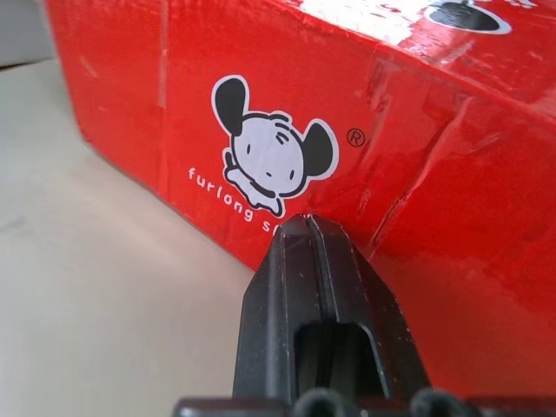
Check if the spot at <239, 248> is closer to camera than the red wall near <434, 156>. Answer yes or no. No
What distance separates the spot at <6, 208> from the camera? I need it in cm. It's roughly 12.7 cm from the lens.
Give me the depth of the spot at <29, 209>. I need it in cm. Depth: 12.9 cm.
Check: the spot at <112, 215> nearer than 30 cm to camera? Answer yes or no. Yes
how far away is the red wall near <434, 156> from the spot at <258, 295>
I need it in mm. roughly 46 mm
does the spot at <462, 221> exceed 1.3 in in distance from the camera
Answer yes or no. Yes
